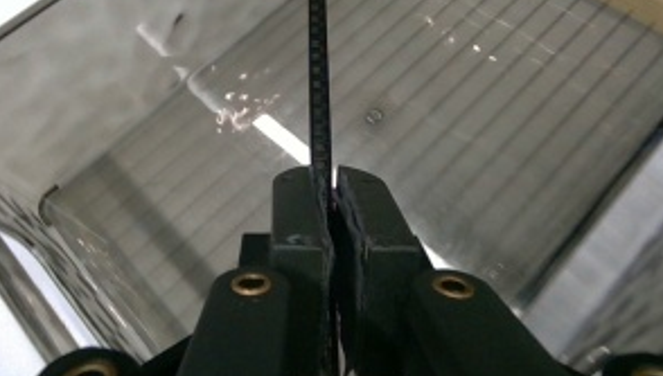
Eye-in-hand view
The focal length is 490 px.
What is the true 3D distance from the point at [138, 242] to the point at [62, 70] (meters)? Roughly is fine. Just about 0.07 meters.
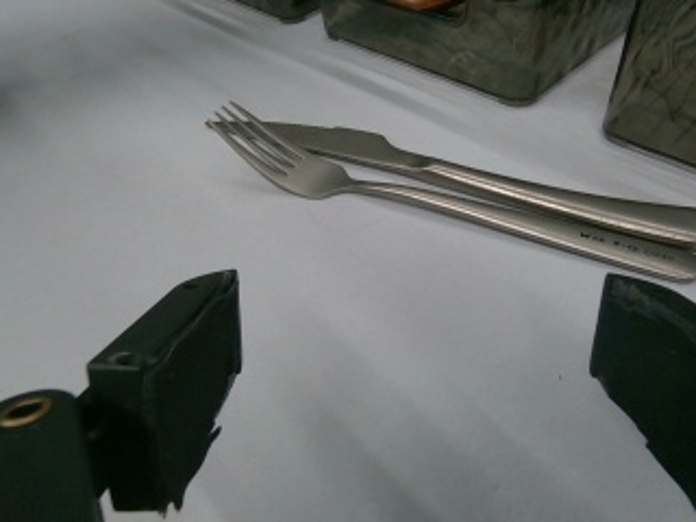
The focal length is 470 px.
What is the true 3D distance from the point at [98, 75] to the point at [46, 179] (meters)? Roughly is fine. Just about 0.11 meters.
